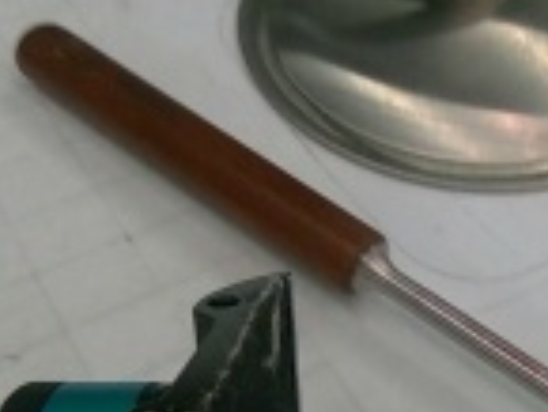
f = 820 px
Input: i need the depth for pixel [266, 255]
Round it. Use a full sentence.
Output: Pixel [266, 255] has a depth from the camera of 22 cm.
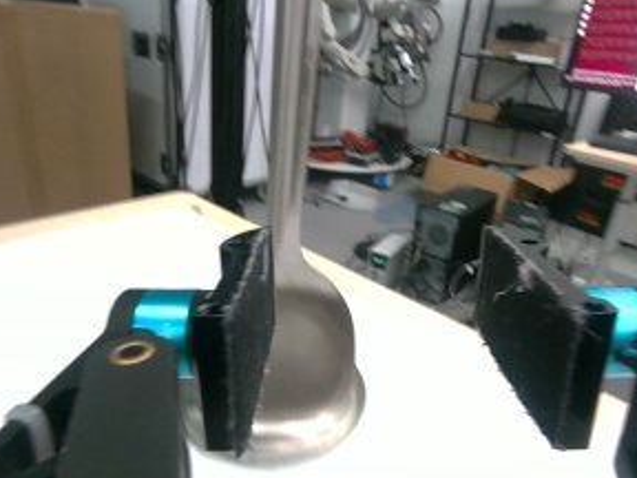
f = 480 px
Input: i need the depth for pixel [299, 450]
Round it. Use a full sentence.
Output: Pixel [299, 450] has a depth from the camera of 31 cm.
